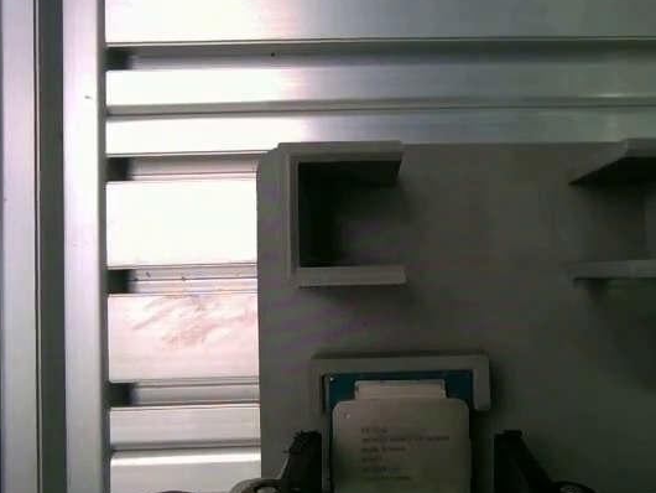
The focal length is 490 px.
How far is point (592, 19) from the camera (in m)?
0.179
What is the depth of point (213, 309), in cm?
17.3
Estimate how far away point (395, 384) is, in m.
0.154
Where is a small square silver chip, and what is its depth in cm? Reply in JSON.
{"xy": [400, 451], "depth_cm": 15.1}
